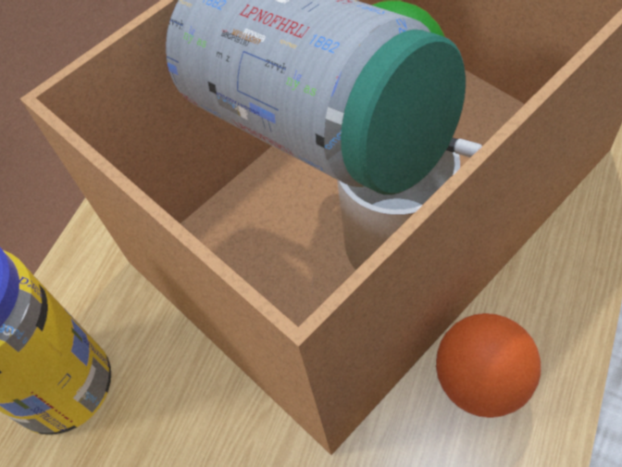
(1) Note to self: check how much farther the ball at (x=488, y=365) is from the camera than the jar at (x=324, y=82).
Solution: Roughly 7.3 centimeters.
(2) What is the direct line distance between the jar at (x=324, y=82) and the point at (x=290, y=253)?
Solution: Roughly 20.2 centimeters.
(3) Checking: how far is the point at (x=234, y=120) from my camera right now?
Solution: Roughly 36.4 centimeters.
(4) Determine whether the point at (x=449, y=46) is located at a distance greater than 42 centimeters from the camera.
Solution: No.
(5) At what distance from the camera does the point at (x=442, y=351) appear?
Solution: Roughly 39.5 centimeters.
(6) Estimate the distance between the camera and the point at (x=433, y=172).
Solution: Roughly 45.0 centimeters.
